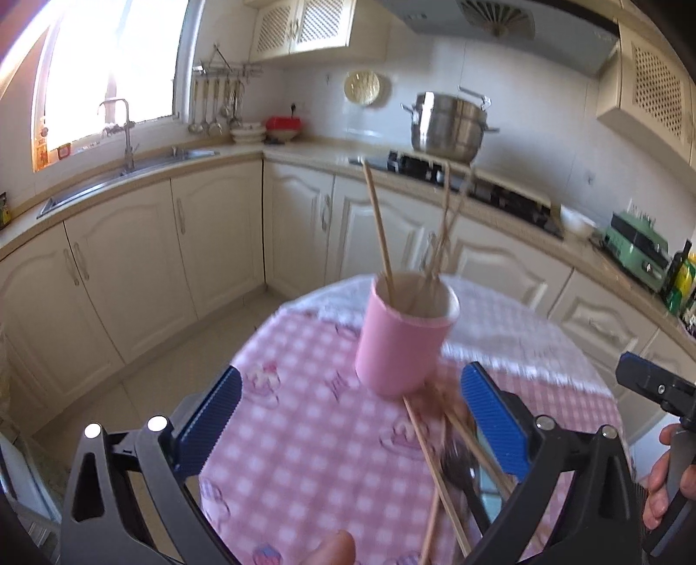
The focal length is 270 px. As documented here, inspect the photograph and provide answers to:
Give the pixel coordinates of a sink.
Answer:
(131, 173)

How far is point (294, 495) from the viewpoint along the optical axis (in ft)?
0.547

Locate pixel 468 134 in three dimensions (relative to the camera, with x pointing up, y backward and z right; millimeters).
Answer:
(547, -755, 412)

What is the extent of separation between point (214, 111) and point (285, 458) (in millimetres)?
1683

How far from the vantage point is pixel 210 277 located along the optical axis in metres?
1.090

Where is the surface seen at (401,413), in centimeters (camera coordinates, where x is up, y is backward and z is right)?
(-12.3, -24.7, 5.1)

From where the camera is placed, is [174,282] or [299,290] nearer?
[174,282]

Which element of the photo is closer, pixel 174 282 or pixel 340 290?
pixel 340 290

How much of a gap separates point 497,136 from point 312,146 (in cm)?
90.5

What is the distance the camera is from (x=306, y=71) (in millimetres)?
1267

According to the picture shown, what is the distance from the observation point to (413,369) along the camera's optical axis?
0.235 metres

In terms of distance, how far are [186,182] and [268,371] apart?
87.2 centimetres

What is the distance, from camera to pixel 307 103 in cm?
138.8

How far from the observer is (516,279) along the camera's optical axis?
659 millimetres

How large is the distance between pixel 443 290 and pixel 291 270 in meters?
1.070

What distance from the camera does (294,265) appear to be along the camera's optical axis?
122.2cm

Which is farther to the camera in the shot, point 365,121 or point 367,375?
point 365,121

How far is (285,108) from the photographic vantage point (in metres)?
1.482
